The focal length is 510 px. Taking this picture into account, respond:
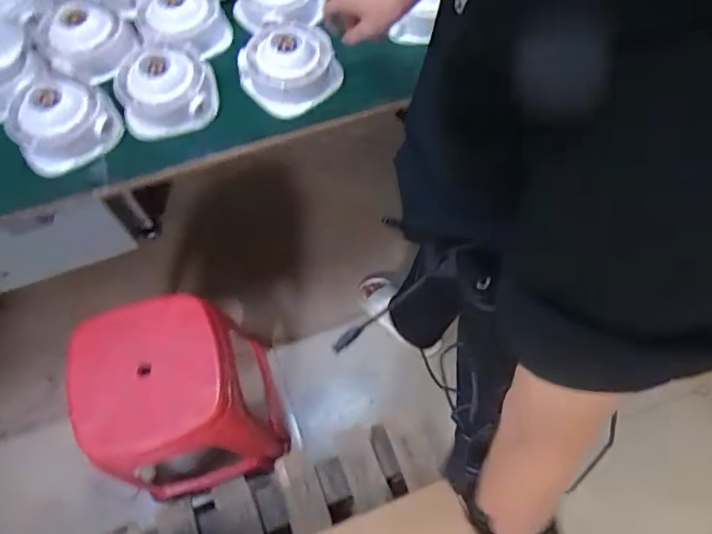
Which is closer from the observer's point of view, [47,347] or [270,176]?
[47,347]

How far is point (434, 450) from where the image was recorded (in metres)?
1.117

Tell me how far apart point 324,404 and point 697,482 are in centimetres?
86.0

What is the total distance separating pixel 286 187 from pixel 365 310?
0.486m

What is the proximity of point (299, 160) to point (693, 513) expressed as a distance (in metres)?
1.386

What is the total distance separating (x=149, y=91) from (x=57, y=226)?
1.694 ft

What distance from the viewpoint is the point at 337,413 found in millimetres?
1284

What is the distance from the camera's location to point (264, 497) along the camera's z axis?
1.110m

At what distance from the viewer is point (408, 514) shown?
1.016m

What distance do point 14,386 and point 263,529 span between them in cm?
68.4

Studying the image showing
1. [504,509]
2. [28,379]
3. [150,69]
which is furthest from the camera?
[28,379]

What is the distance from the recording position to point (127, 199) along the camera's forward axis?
4.166ft

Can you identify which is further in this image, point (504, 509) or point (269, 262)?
point (269, 262)

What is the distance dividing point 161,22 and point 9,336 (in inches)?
39.00

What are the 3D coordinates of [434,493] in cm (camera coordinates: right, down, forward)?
(15.7, 45.5, 103.4)

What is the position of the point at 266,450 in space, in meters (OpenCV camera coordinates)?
(-0.196, 0.403, 1.129)

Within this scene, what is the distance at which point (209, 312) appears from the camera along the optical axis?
0.955 meters

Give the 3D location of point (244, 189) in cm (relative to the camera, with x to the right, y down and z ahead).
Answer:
(-34.5, -23.9, 159.1)

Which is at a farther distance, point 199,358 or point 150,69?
point 199,358

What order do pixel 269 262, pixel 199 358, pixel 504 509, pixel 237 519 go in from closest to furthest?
pixel 504 509 → pixel 199 358 → pixel 237 519 → pixel 269 262

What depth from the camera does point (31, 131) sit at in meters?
0.705

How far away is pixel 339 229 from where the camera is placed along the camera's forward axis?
5.240ft

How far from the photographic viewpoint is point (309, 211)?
5.285ft
